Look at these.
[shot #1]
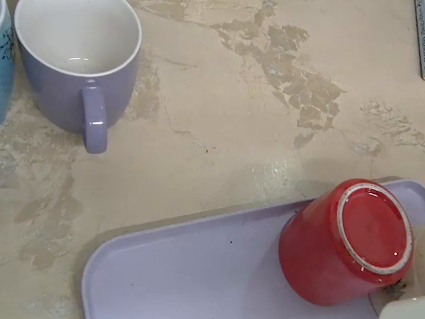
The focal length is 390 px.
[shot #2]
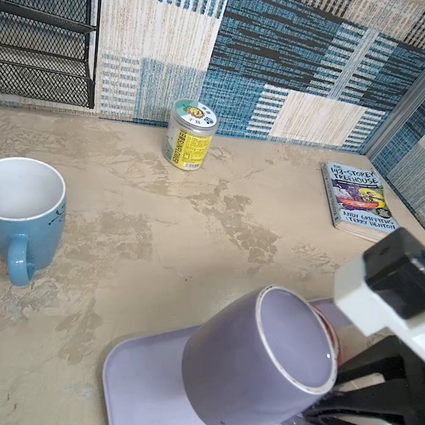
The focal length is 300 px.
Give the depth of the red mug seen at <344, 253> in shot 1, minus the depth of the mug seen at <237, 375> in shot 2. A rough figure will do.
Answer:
4 inches
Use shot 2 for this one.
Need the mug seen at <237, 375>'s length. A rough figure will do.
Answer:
5 inches
